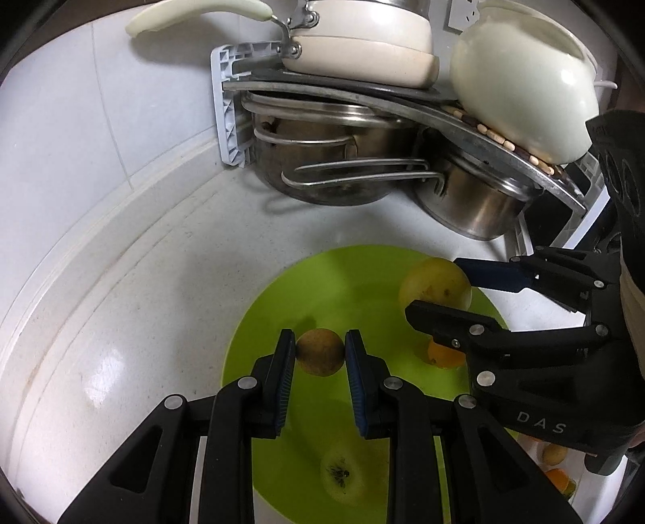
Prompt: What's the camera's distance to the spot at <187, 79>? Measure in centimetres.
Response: Somewhere near 17.9 cm.

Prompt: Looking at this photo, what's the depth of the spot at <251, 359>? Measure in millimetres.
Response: Looks like 144 mm.

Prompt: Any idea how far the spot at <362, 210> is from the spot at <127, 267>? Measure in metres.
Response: Straight line: 0.259 m.

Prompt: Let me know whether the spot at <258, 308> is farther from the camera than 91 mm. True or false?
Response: True.

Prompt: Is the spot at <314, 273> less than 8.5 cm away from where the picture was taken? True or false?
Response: False.

